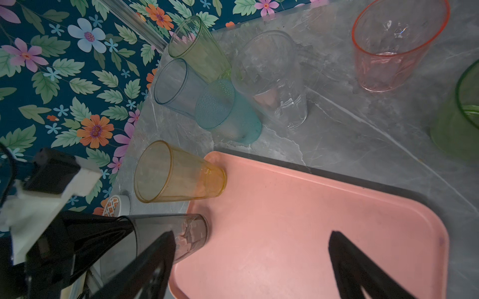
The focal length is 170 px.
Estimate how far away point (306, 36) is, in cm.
34.8
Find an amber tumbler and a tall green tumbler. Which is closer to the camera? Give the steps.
Amber tumbler: at (181, 176), depth: about 23.6 cm
Tall green tumbler: at (197, 46), depth: about 29.2 cm
Depths: 23.6 < 29.2
Closer to the camera: amber tumbler
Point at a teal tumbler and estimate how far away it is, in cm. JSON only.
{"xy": [227, 114], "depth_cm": 23.6}
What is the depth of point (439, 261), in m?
0.179
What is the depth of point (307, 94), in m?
0.312
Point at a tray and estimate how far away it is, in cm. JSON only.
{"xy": [310, 220], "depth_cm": 25.2}
